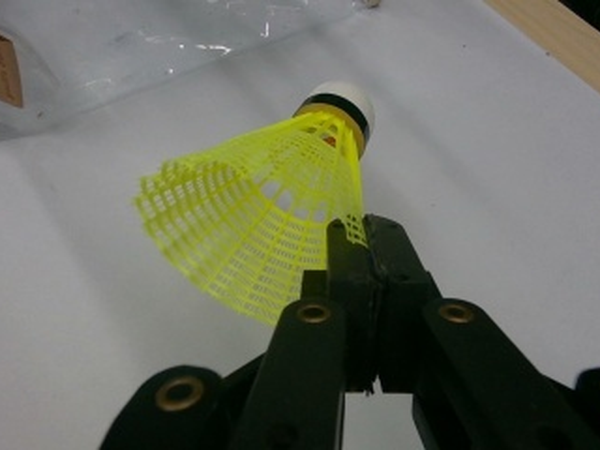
The camera depth at the point at <559, 64> is 25.8 centimeters.
From the viewpoint of this photo, the point at <105, 295> is 16.9 centimeters away.
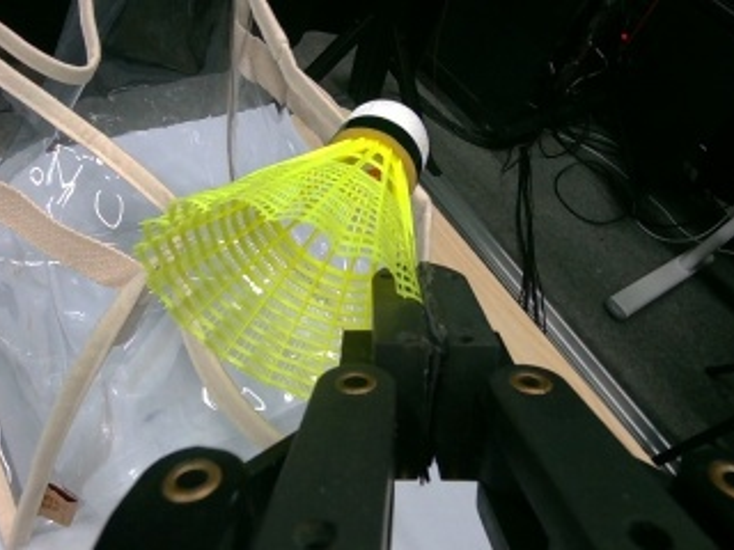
The camera depth at the point at <450, 450> is 8.0 centimeters.
From the viewpoint of this photo, the point at <469, 342> is 7.8 centimeters away.
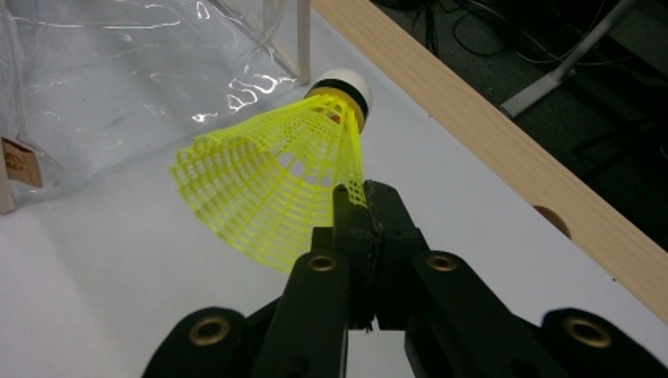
The camera depth at the point at <208, 281> is 22.0 centimeters.
From the viewpoint of this photo, the point at <624, 48> is 123.2 centimeters away.
